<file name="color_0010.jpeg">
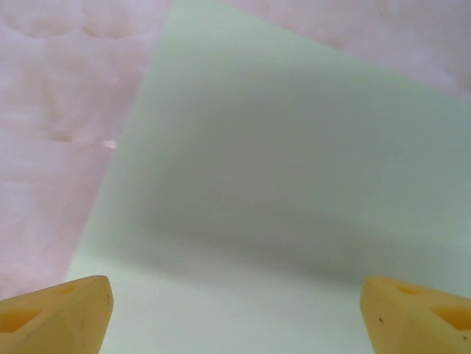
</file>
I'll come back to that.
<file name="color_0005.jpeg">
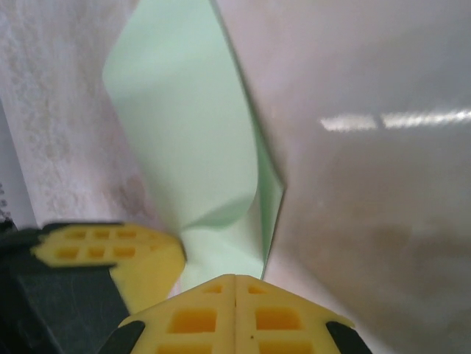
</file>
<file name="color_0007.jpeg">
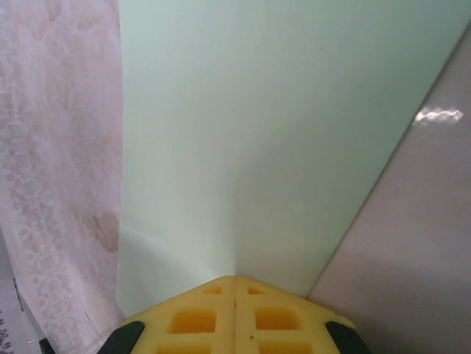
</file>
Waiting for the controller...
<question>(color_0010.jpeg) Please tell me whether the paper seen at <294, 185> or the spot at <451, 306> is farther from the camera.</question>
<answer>paper seen at <294, 185></answer>
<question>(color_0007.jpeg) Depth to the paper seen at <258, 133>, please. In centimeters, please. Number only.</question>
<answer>7.5</answer>
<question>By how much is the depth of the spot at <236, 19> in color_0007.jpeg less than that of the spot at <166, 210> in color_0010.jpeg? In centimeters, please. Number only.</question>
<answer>4.5</answer>
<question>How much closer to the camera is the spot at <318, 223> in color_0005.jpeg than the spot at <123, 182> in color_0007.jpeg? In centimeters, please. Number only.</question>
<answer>4.7</answer>
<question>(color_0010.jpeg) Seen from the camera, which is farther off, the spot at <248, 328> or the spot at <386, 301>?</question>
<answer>spot at <248, 328></answer>
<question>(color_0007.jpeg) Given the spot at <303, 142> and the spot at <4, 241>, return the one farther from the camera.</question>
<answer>spot at <4, 241></answer>
